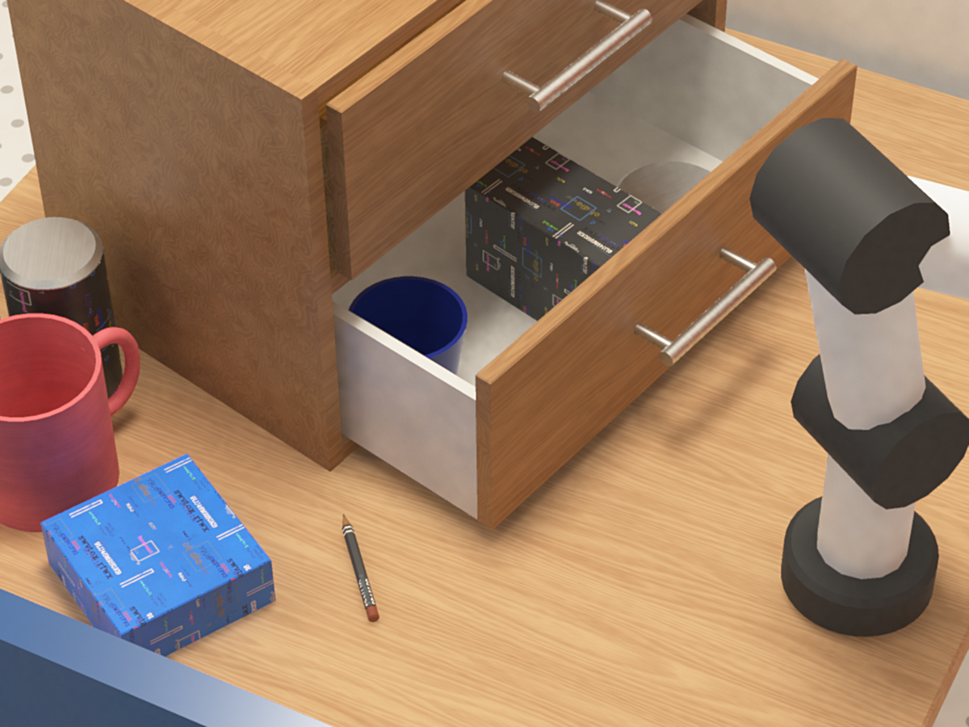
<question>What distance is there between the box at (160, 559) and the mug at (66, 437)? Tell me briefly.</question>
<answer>That's roughly 0.10 m.</answer>
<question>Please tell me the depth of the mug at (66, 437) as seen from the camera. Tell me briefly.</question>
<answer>1.56 m, roughly.</answer>
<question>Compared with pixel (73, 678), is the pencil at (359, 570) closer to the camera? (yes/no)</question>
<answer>No</answer>
